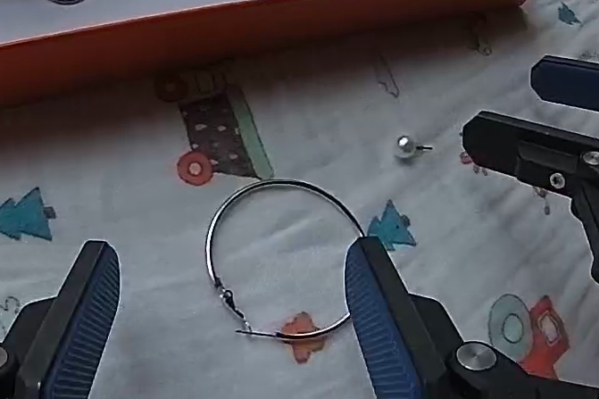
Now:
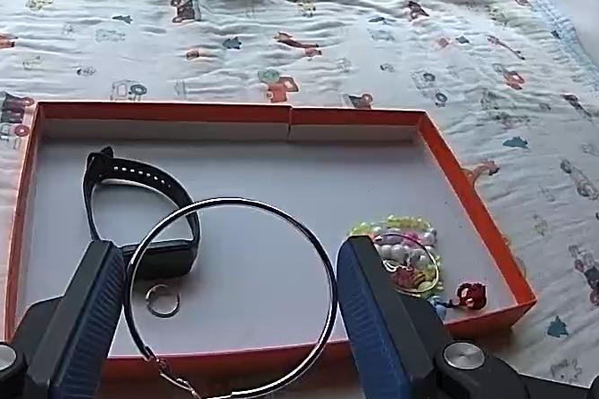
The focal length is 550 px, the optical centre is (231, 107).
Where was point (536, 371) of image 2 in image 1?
[563, 59]
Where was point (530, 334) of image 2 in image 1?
[542, 16]
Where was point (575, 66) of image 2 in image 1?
out of view
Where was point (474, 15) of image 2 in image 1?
out of view
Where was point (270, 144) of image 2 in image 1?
out of view
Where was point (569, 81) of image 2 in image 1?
out of view
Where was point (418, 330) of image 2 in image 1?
on the gripper
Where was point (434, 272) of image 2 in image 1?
out of view
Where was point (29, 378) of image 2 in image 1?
on the gripper
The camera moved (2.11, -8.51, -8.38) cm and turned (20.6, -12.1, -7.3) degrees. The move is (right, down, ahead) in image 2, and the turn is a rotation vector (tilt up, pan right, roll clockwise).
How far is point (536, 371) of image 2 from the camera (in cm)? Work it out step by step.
Same point in image 1: (563, 59)
Lens distortion: too large to triangulate
Estimated depth ≈ 27.6 cm
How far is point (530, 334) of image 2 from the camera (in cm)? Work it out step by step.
Same point in image 1: (542, 16)
Lens distortion: too large to triangulate
Estimated depth ≈ 29.9 cm
